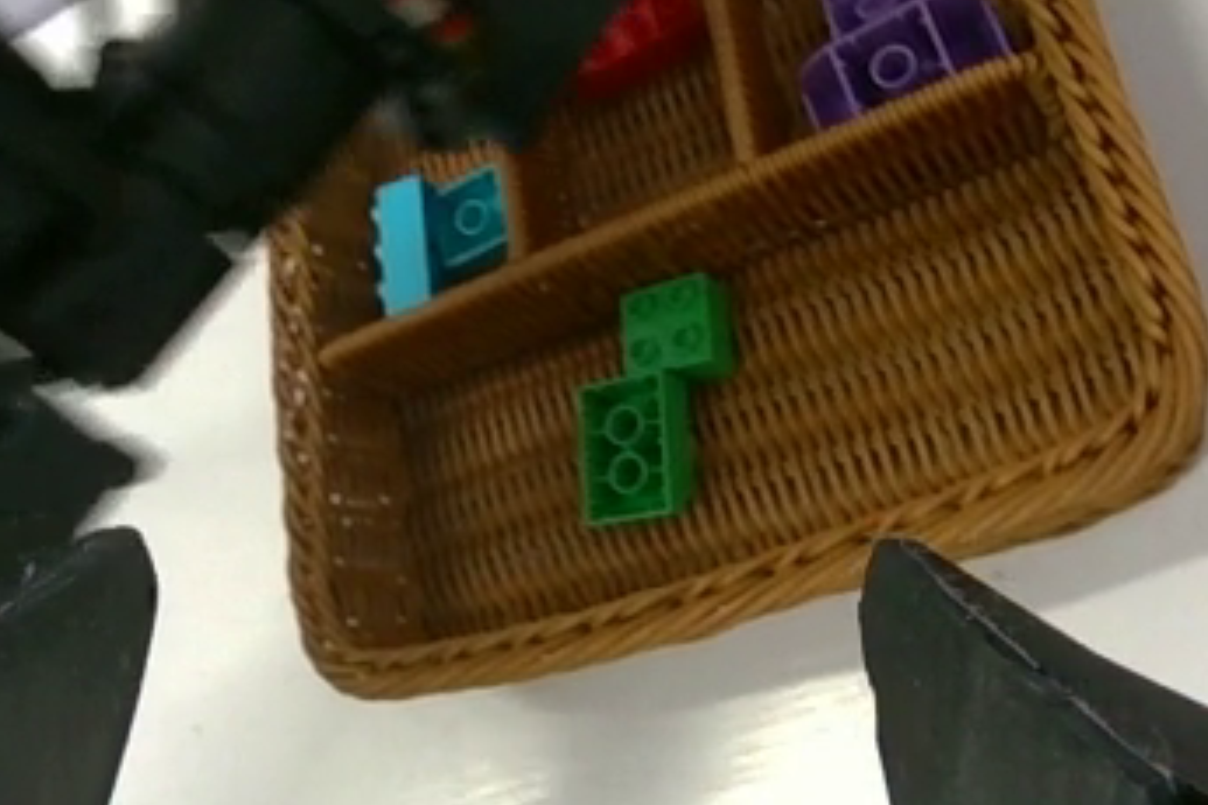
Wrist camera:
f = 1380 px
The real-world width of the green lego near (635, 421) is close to 3.7cm.
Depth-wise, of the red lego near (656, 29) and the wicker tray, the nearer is the wicker tray.
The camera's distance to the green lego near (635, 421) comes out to 46.0cm.
